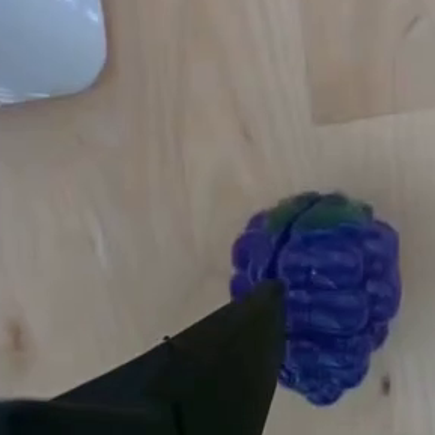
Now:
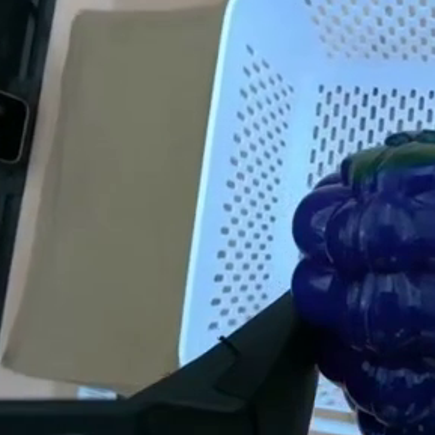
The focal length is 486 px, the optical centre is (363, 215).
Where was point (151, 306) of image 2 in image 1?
out of view
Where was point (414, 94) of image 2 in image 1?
out of view
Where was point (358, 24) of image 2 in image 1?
out of view
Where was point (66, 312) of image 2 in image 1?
out of view
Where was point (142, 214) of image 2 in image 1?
out of view
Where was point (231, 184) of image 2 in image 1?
out of view
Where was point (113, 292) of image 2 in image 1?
out of view
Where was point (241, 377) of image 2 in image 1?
on the gripper
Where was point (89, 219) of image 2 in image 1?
out of view
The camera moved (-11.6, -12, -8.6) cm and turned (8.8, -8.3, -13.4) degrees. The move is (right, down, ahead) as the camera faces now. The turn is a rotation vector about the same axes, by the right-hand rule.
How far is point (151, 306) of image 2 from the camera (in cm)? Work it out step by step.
In image 1: out of view, so can't triangulate
Depth by eye ≈ 28.4 cm
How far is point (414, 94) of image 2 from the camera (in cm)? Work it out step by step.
In image 1: out of view, so can't triangulate
Depth by eye ≈ 28.2 cm
